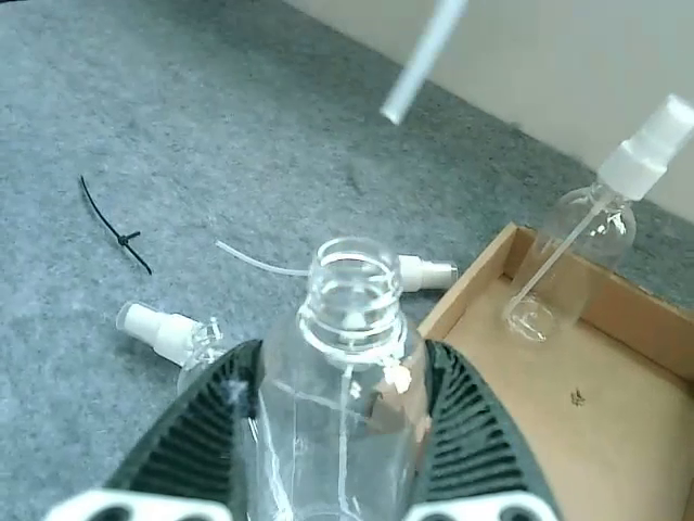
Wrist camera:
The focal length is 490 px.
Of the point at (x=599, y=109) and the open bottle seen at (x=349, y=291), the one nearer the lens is the open bottle seen at (x=349, y=291).
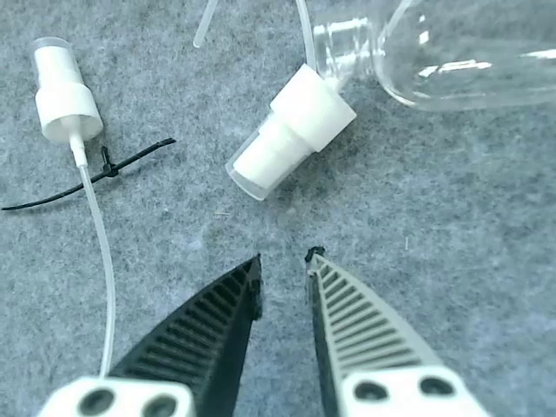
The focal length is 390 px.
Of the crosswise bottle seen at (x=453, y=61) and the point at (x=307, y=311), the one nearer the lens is the crosswise bottle seen at (x=453, y=61).
